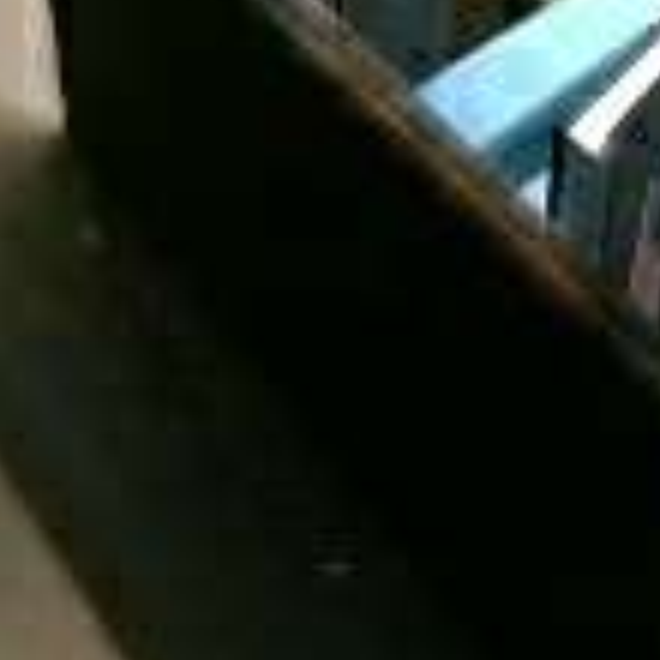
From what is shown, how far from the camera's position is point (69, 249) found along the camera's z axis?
131mm

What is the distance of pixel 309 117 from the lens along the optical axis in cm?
10.5

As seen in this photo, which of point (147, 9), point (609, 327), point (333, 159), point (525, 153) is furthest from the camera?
point (525, 153)

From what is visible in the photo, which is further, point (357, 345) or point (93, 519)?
point (357, 345)

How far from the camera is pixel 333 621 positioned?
0.324 ft

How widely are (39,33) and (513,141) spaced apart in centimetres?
10.9

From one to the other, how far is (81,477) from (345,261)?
3.4 centimetres

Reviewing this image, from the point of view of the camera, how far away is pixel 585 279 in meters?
0.085

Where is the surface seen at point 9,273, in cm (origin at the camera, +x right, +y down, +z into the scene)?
(-3.7, -0.5, 11.5)

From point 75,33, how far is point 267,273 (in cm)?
4.7

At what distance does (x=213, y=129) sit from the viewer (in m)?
0.122

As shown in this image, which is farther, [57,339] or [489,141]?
[489,141]

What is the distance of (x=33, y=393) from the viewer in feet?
0.321

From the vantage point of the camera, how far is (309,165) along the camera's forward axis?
0.108m

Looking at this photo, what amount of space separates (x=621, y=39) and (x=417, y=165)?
0.082 metres

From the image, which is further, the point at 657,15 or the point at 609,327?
the point at 657,15

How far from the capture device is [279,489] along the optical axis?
0.114m

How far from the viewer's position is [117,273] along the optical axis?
13.5 centimetres

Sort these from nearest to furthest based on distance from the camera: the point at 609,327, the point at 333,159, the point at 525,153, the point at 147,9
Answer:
the point at 609,327, the point at 333,159, the point at 147,9, the point at 525,153

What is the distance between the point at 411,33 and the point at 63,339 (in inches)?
2.61

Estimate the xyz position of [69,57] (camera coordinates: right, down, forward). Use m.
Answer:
(-0.039, -0.031, 0.151)

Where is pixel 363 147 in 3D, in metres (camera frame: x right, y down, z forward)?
(0.004, -0.014, 0.099)
